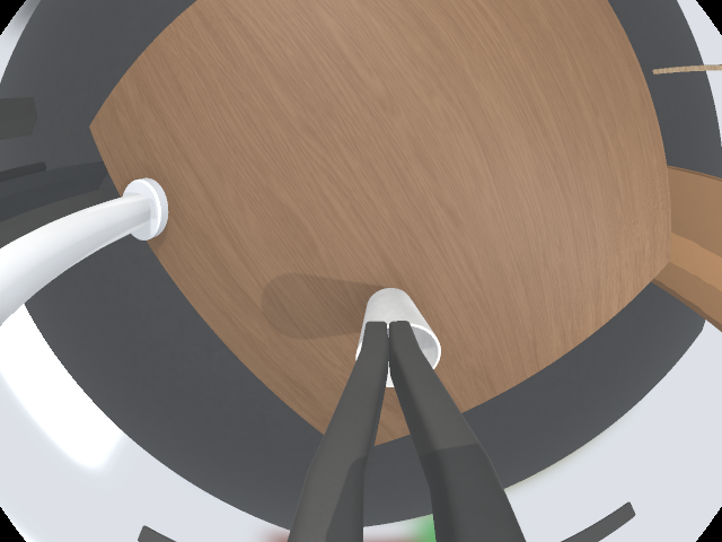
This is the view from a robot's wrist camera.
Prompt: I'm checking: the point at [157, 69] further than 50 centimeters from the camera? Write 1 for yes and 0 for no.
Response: 0

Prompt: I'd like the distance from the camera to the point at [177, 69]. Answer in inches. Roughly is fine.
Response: 9

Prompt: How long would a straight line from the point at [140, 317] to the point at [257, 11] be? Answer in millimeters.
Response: 2052

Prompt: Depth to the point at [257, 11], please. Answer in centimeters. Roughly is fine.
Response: 20

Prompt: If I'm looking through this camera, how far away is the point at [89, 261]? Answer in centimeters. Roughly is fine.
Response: 129

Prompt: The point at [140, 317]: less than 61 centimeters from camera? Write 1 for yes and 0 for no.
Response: 0

